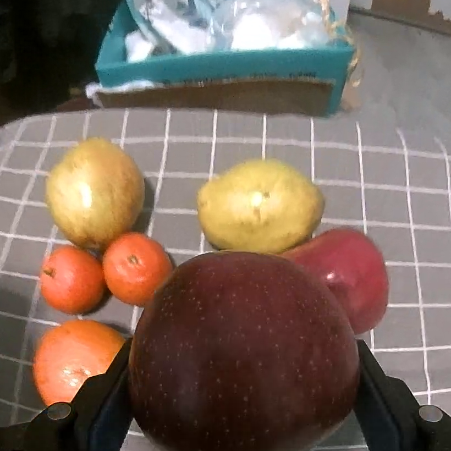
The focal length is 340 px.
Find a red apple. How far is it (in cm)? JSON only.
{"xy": [347, 278], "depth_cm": 16.2}
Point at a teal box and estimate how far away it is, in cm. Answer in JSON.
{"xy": [226, 63], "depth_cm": 38.1}
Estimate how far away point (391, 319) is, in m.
0.220
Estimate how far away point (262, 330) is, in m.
0.073
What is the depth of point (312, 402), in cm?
7.2
